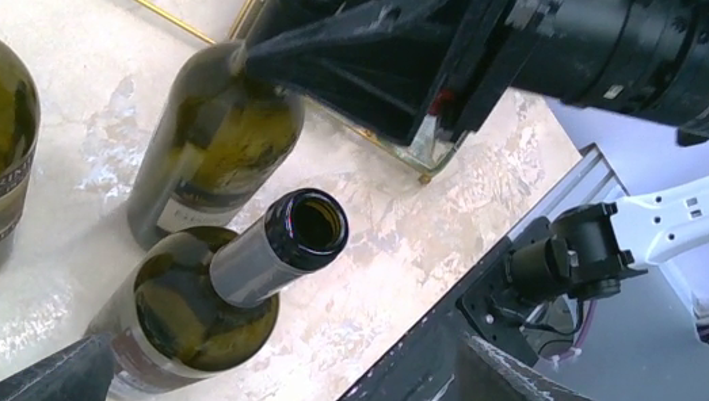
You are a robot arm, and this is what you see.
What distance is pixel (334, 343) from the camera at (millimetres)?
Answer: 521
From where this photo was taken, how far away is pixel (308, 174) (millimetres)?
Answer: 578
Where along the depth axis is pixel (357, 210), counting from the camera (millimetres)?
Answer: 595
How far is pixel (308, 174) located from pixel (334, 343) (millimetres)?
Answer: 168
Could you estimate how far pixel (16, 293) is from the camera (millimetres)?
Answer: 394
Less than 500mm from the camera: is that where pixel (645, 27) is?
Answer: yes
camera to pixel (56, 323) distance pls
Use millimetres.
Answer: 400
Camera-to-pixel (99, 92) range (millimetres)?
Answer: 488
